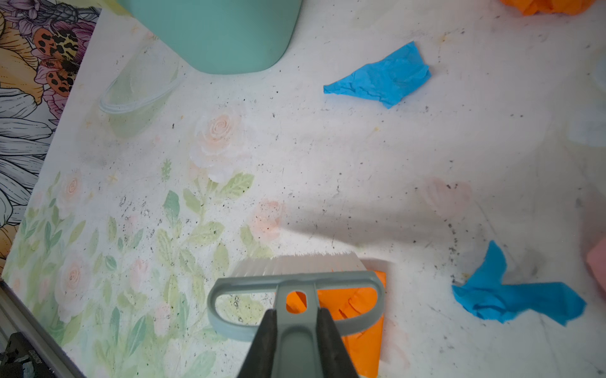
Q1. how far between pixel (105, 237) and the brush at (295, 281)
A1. ~40.3 cm

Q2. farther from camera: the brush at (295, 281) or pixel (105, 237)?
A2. Pixel (105, 237)

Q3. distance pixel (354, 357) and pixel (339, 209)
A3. ~11.8 cm

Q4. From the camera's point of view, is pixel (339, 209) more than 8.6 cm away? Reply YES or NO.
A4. YES

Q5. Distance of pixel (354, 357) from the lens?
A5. ~17.2 cm

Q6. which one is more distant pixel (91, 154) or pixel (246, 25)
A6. Pixel (91, 154)

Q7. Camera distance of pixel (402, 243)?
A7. ~18.8 cm

